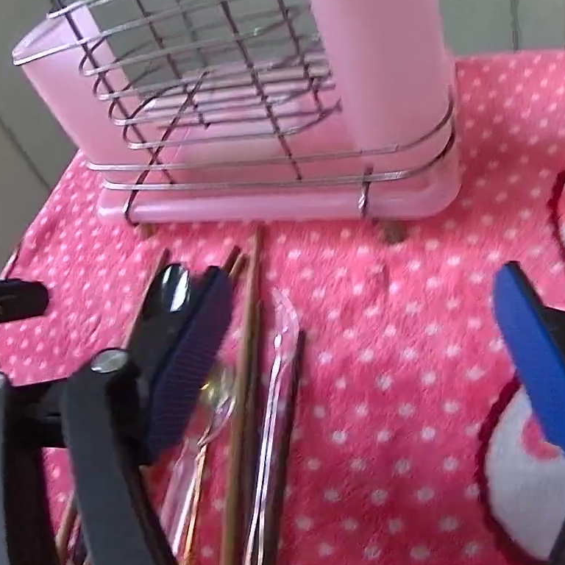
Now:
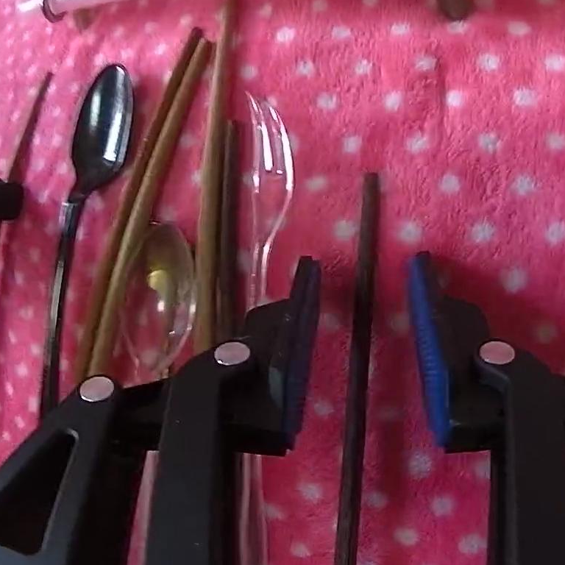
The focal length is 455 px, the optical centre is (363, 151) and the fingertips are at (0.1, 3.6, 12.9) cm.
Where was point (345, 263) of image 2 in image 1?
[326, 375]
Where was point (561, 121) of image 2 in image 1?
[455, 292]
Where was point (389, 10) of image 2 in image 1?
[356, 239]
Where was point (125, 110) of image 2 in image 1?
[186, 293]
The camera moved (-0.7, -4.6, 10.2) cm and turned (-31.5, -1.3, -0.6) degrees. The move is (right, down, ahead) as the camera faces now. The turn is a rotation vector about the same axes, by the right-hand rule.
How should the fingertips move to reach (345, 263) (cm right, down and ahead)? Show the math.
In image 1: (326, 375)
Lens distortion: too large to triangulate
Depth by eye ≈ 13.4 cm
Right of the camera = (x − centre x) × depth / focal length = (345 − 363) × 13.4 / 455 = -0.5 cm
Down from the camera = (y − centre y) × depth / focal length = (263 − 151) × 13.4 / 455 = 3.3 cm
Offset = (right, down, depth) − fingertips = (-0.5, 3.3, 13.4) − (0.1, 3.6, 12.9) = (-0.6, -0.3, 0.5) cm
Between the fingers? maybe
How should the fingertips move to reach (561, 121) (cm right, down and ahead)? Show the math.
In image 1: (455, 292)
Lens distortion: large, but it has little effect on this depth
Corrected for the turn = (455, 292) rotated by (31.5, 1.3, 0.6) degrees = (464, 36)
Parallax in x = 464 − 561 = -97 px
Pixels from centre = 464 − 363 = 101 px
Depth = (focal length × move right − pixels from centre × move ahead) / parallax = (455 × (-0.7) − 101 × 10.2) / (-97) = (-318.5 − 1030.2) / (-97) = -1348.7 / (-97) = 13.9 cm
Right of the camera ≈ 6.5 cm
Down from the camera ≈ -1.0 cm
Offset = (right, down, depth) − fingertips = (6.5, -1.0, 13.9) − (0.1, 3.6, 12.9) = (6.4, -4.6, 1.0) cm
Between the fingers? no
